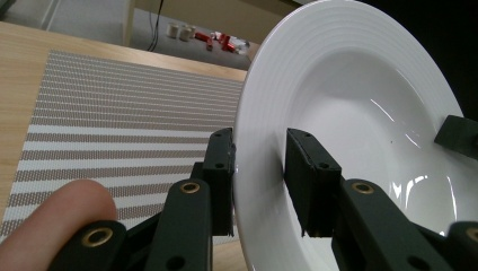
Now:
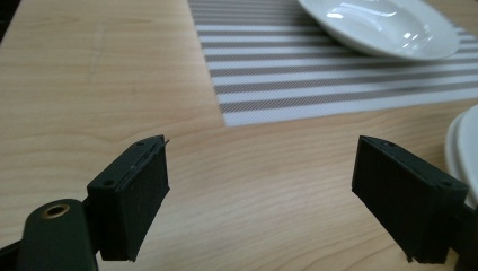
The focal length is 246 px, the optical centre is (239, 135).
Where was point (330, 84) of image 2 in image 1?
hidden
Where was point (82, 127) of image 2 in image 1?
out of view
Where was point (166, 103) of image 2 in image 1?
out of view
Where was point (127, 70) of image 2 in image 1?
out of view
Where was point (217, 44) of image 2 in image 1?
[42, 154]
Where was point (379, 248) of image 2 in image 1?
out of view
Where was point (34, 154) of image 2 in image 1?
out of view
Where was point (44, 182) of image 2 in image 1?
out of view
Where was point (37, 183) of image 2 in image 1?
out of view
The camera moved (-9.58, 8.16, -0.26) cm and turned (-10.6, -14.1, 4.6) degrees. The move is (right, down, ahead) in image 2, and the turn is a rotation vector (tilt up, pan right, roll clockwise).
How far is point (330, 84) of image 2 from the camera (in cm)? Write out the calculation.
Match in image 1: hidden, so can't triangulate
Estimated depth ≈ 25.3 cm
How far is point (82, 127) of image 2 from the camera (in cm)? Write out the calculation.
Match in image 1: out of view, so can't triangulate
Estimated depth ≈ 17.3 cm
